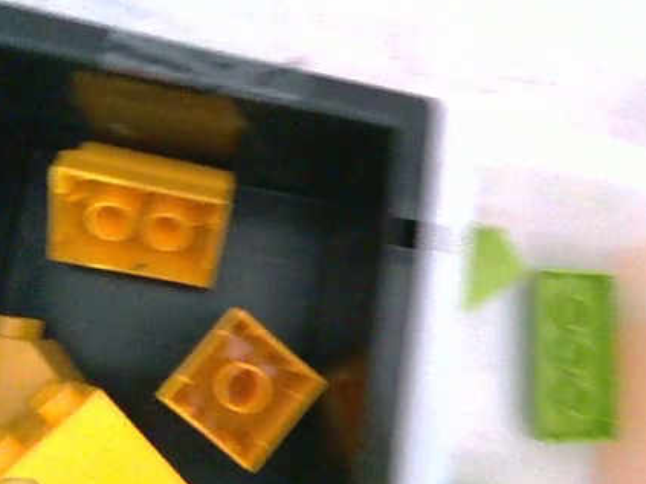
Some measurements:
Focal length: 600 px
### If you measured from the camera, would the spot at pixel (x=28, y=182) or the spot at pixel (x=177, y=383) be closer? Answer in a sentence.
Of the spot at pixel (x=177, y=383) and the spot at pixel (x=28, y=182), the one nearer the lens is the spot at pixel (x=177, y=383).

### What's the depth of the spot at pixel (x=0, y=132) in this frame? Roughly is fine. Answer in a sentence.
The spot at pixel (x=0, y=132) is at a depth of 17 centimetres.

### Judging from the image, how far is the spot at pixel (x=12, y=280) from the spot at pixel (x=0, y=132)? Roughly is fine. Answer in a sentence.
Measured point to point, the spot at pixel (x=12, y=280) and the spot at pixel (x=0, y=132) are 5 centimetres apart.

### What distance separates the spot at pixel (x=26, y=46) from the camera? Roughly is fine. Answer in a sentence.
From the look of it, the spot at pixel (x=26, y=46) is 13 centimetres from the camera.

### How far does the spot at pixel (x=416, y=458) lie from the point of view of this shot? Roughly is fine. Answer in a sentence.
The distance between the camera and the spot at pixel (x=416, y=458) comes out to 14 centimetres.

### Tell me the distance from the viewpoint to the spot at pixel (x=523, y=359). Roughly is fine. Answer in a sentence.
Seen from the camera, the spot at pixel (x=523, y=359) lies at a depth of 23 centimetres.

